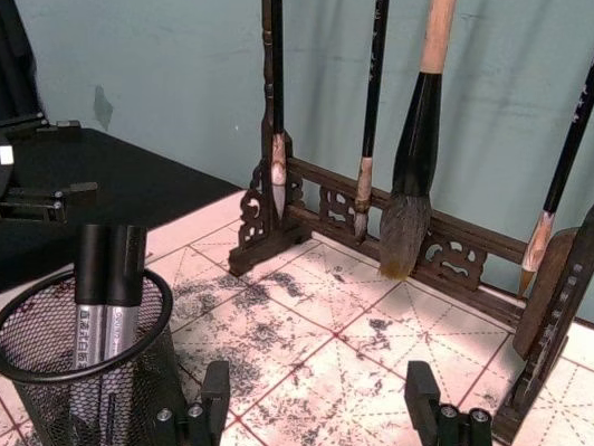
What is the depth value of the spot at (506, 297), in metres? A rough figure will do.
About 0.35 metres

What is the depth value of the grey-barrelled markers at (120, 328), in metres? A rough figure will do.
About 0.24 metres

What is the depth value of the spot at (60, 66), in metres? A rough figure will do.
About 0.80 metres

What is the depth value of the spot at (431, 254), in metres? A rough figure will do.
About 0.31 metres

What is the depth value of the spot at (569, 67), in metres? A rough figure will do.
About 0.30 metres

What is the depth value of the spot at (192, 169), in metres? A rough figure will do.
About 0.62 metres

